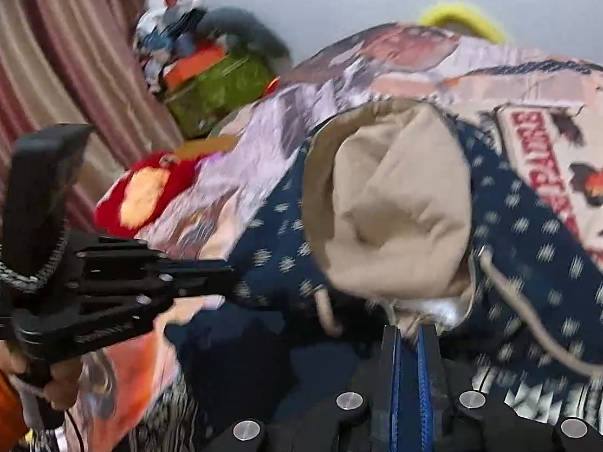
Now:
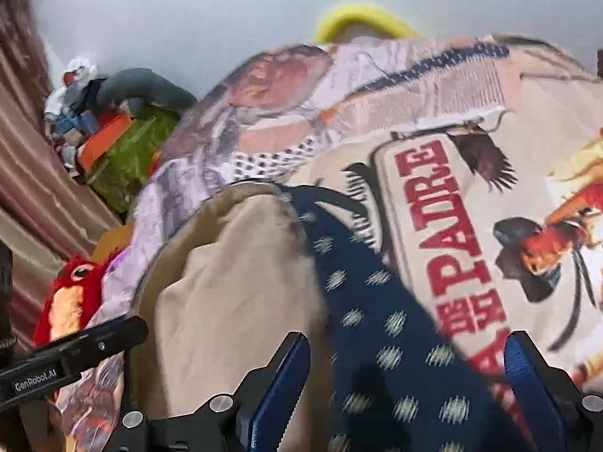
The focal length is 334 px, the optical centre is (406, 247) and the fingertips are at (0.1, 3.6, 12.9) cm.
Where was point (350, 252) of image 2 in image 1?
[485, 151]
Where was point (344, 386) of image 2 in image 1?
[483, 208]
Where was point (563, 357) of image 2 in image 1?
out of view
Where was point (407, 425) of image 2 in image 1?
[520, 235]
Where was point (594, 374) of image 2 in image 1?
out of view
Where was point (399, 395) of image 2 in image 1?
[517, 218]
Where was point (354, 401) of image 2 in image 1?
[490, 215]
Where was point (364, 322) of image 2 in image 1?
[495, 185]
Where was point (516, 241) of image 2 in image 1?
[582, 174]
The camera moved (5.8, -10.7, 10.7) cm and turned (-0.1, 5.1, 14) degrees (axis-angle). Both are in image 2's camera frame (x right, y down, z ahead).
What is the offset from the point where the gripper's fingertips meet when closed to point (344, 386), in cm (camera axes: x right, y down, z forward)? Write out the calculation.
Same point in image 1: (483, 208)
Lens distortion: small
With the camera's turn undone = (483, 208) rotated by (0.1, -5.1, -14) degrees = (441, 194)
Disparity in y = 194 - 386 = -192 px
Pixels from centre = 194 - 247 = -53 px
Depth = (focal length · move down - pixels from centre · move ahead) / disparity = (334 · (-10.7) - (-53) · 10.7) / (-192) = (-3573.8 - (-567.1)) / (-192) = -3006.7 / (-192) = 15.7 cm
Right of the camera ≈ -3.1 cm
Down from the camera ≈ 7.0 cm
From the fingertips = (right, down, depth) - fingertips = (-3.1, 7.0, 15.7) - (0.1, 3.6, 12.9) = (-3.2, 3.4, 2.8) cm
If I closed now, would that point be between the fingertips? no
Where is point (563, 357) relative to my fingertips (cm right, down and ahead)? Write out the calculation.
Same point in image 1: out of view, so can't triangulate
Depth ≈ 16.2 cm
Right of the camera ≈ 8.7 cm
Down from the camera ≈ 6.1 cm
From the fingertips = (right, down, depth) - fingertips = (8.7, 6.1, 16.2) - (0.1, 3.6, 12.9) = (8.6, 2.5, 3.3) cm
If I closed now, would that point be between the fingertips? no
